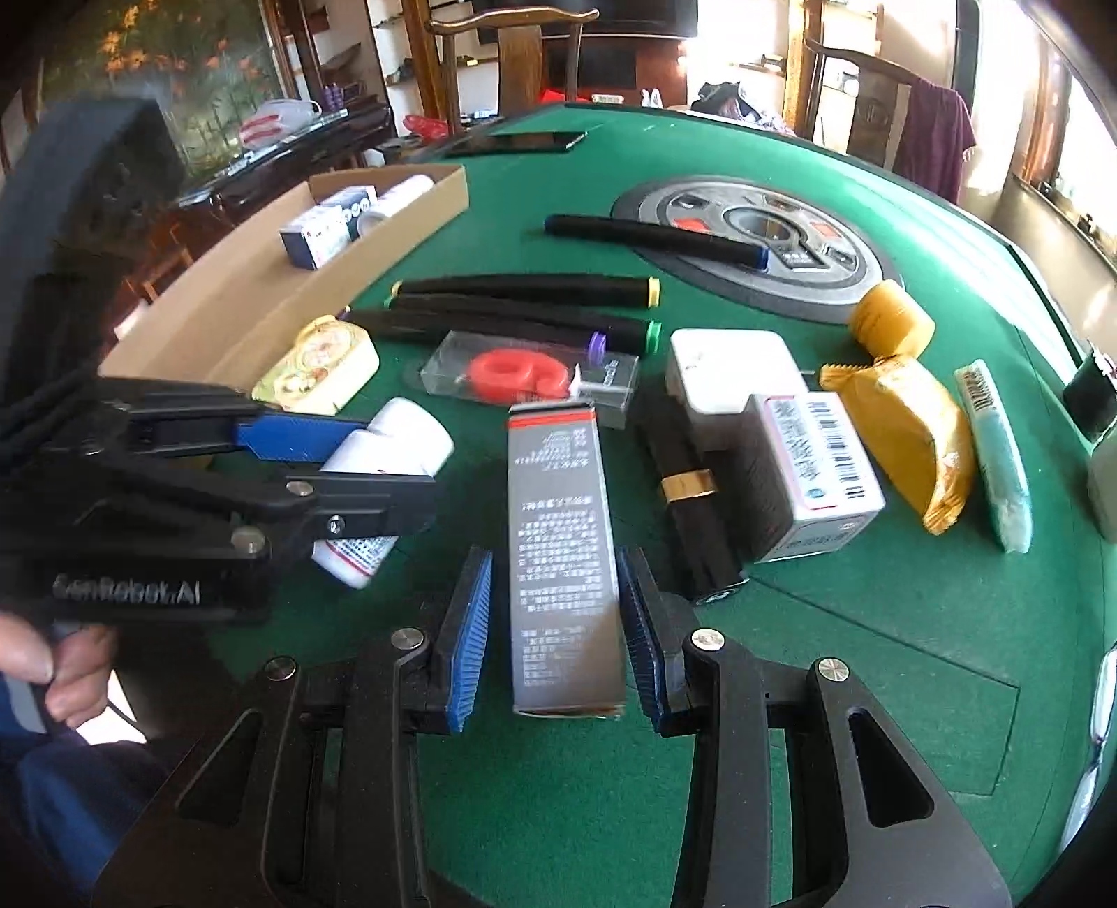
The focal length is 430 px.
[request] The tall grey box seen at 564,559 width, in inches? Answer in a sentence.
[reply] To fit around the tall grey box seen at 564,559, the fingers should spread 1.1 inches.
